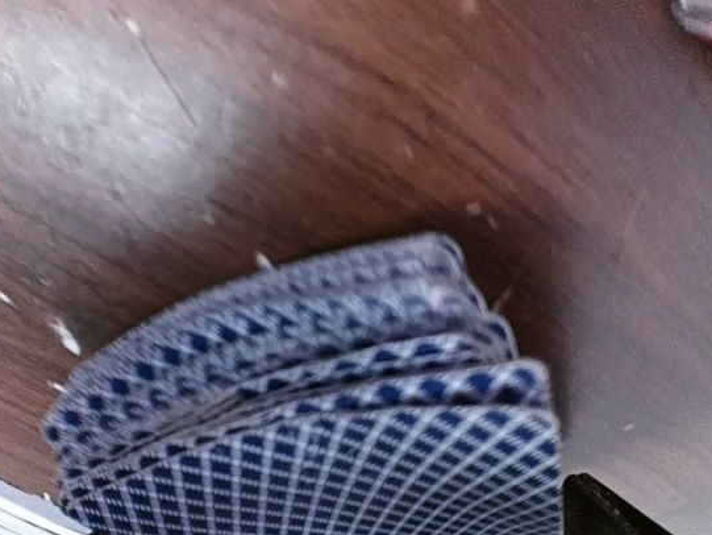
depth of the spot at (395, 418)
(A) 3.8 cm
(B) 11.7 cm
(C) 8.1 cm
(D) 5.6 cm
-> (D) 5.6 cm
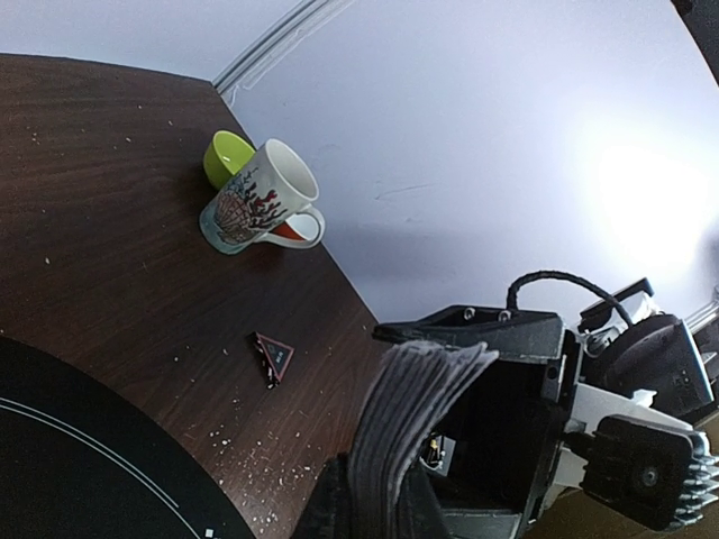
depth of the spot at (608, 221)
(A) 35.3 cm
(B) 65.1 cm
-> (B) 65.1 cm
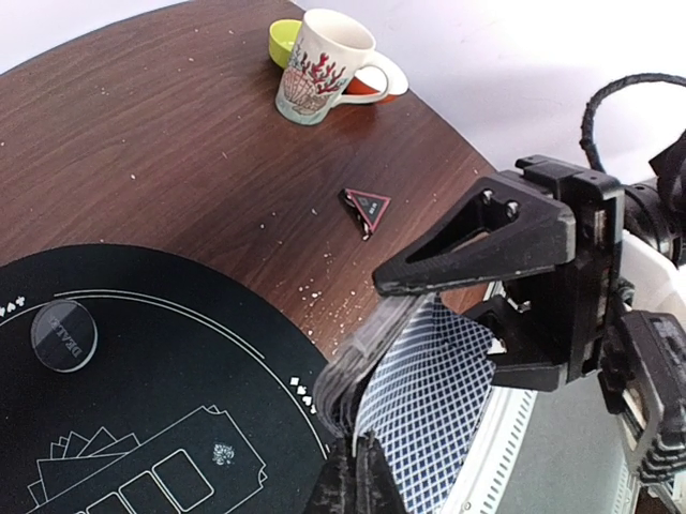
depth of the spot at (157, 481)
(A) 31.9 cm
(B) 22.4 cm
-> (B) 22.4 cm
